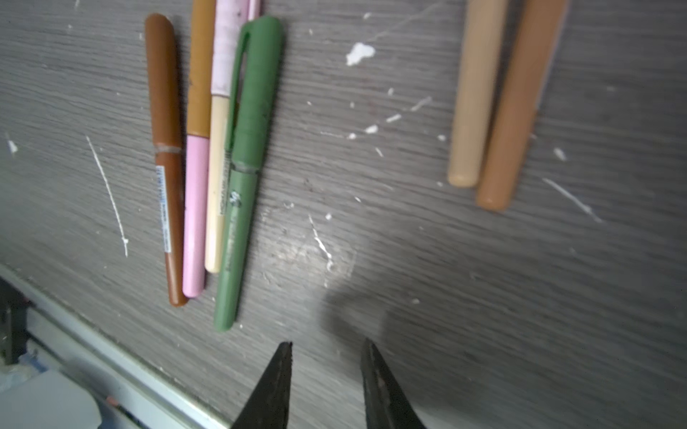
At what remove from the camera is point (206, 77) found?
10.9 cm

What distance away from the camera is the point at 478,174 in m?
0.08

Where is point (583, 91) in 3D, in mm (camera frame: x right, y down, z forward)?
(80, -37, 75)

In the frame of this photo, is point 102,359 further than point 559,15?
Yes

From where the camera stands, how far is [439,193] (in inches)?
3.60

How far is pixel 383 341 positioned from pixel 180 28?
0.17 metres

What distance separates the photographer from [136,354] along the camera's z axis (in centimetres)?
16.6

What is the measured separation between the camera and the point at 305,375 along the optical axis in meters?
0.12

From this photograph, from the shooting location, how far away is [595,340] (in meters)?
0.08

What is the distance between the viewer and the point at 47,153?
17.6 centimetres

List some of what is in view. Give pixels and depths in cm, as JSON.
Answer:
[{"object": "green pen", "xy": [245, 148], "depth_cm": 10.5}]

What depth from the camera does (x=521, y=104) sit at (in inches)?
2.90

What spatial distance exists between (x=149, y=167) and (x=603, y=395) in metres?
0.22

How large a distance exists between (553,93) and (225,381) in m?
0.19

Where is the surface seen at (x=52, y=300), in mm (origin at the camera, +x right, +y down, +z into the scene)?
(-225, 64, 195)

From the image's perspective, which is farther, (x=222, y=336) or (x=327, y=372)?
(x=222, y=336)

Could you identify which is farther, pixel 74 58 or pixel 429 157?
pixel 74 58

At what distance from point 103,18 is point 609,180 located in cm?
25.0
